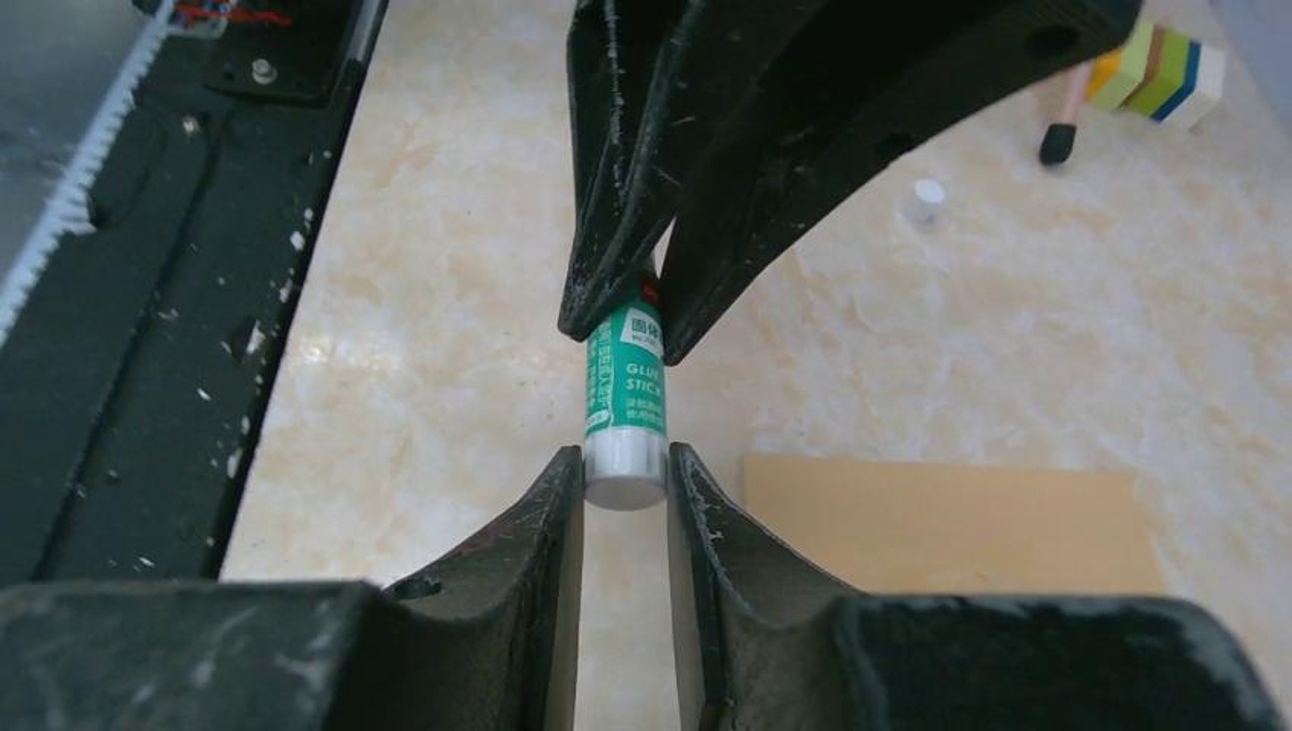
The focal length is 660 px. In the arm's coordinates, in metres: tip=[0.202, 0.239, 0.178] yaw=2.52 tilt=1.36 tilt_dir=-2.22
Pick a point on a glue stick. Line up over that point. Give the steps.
Glue stick: pixel (625, 440)
Spot straight below the gripper: (628, 460)
Error right in the image ≈ -0.002 m
Error up in the image ≈ 0.001 m
Image right, in the arm's axes = (cos(yaw), sin(yaw)) = (cos(2.52), sin(2.52)) = (-0.813, 0.582)
Image up, in the arm's axes = (-sin(yaw), cos(yaw)) = (-0.582, -0.813)
Move = error right × image right + error up × image up = -0.002 × (-0.813, 0.582) + 0.001 × (-0.582, -0.813) = (0.001, -0.002) m
Target = tip + move = (0.202, 0.239) + (0.001, -0.002) = (0.203, 0.237) m
Length of the move = √(0.001² + (-0.002)²) = 0.002 m
Lined up before the move (within 0.02 m)? 0.002 < 0.02, so yes
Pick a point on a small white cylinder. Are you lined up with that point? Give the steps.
Small white cylinder: pixel (927, 197)
Spot straight below the gripper: (628, 460)
Error right in the image ≈ 0.205 m
Error up in the image ≈ 0.236 m
Image right, in the arm's axes = (cos(yaw), sin(yaw)) = (cos(2.52), sin(2.52)) = (-0.813, 0.582)
Image up, in the arm's axes = (-sin(yaw), cos(yaw)) = (-0.582, -0.813)
Move = error right × image right + error up × image up = 0.205 × (-0.813, 0.582) + 0.236 × (-0.582, -0.813) = (-0.304, -0.073) m
Target = tip + move = (0.202, 0.239) + (-0.304, -0.073) = (-0.102, 0.166) m
Length of the move = √((-0.304)² + (-0.073)²) = 0.313 m
Lined up (within 0.02 m)? 0.313 ≥ 0.02, so no
